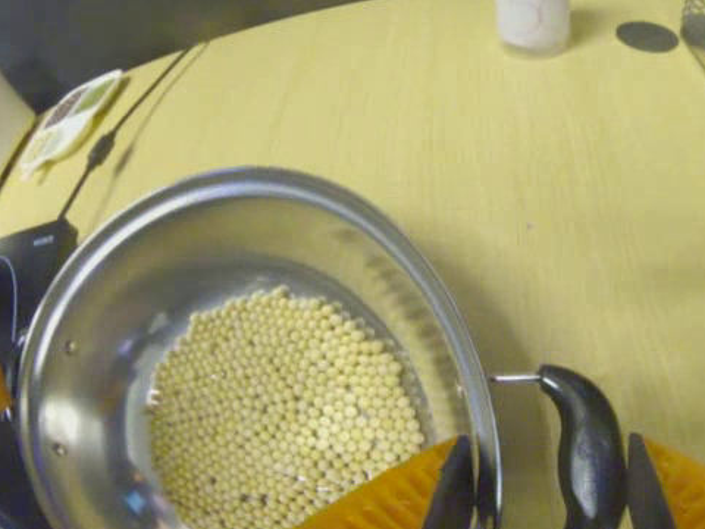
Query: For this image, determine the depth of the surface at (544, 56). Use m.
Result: About 0.326 m.
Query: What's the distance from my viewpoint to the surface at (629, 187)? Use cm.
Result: About 24.2 cm.
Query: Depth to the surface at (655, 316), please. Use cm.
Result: About 20.0 cm.
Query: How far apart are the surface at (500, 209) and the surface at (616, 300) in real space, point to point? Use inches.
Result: About 3.6 in.
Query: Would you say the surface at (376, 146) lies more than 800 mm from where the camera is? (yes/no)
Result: No.
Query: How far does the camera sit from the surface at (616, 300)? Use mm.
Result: About 212 mm.
